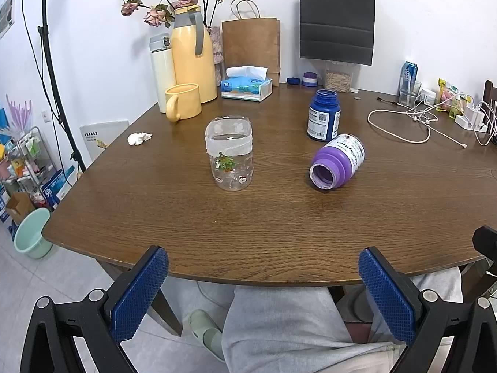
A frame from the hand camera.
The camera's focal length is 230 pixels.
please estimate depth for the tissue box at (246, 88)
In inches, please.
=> 24.7
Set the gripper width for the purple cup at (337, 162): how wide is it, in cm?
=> 6.5
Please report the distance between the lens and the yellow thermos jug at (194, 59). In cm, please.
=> 55.0
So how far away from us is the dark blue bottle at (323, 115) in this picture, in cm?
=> 41.6
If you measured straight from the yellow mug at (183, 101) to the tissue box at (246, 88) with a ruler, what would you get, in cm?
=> 19.7
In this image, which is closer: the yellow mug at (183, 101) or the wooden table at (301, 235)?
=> wooden table
